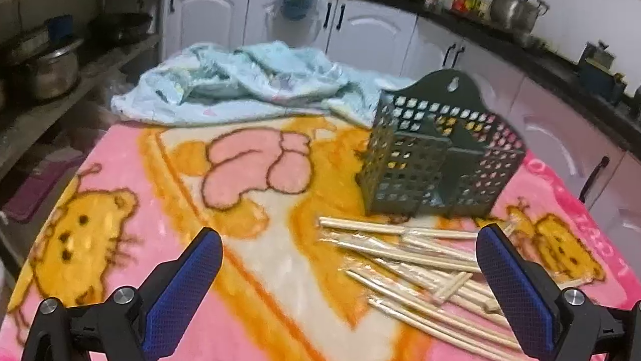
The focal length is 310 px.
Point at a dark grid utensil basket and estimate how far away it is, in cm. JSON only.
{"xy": [443, 155], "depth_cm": 30.7}
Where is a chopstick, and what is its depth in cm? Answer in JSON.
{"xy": [388, 307], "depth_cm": 24.0}
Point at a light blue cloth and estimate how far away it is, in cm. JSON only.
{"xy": [203, 85], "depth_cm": 43.9}
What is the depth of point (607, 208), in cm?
46.4
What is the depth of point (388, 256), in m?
0.282
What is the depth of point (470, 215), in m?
0.373
